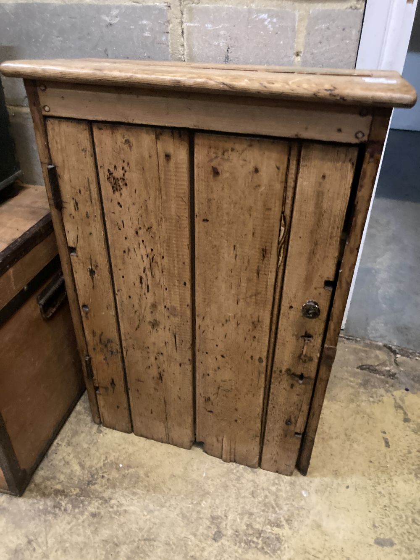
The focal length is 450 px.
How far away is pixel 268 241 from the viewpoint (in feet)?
2.77

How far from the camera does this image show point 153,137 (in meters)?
0.81

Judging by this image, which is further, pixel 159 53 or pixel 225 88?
pixel 159 53

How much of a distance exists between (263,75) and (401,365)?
113 cm

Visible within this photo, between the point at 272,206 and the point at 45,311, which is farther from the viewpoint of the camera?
the point at 45,311

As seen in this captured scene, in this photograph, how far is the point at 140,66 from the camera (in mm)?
823

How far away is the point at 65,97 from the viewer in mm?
815

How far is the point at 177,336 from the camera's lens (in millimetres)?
1041

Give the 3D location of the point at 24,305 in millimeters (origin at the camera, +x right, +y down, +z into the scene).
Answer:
(-428, 58, 1029)

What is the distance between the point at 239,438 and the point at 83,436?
45 cm

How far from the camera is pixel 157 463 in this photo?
1.21 m

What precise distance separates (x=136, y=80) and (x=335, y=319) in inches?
22.5

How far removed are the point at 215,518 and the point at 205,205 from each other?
761 mm

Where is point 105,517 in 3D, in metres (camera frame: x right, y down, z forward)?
(-0.25, 0.58, 1.09)

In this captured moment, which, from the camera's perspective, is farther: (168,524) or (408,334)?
(408,334)

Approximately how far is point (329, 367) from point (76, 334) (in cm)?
62

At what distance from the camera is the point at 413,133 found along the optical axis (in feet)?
12.0

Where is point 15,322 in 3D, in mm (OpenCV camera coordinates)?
(-440, 97, 1012)

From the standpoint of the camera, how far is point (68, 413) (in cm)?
132

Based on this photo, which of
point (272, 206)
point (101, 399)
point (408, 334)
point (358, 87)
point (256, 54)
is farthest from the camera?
point (408, 334)

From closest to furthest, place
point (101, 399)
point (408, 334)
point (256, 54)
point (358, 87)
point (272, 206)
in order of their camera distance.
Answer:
point (358, 87) < point (272, 206) < point (256, 54) < point (101, 399) < point (408, 334)

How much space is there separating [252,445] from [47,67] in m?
0.97

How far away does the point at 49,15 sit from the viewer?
109cm
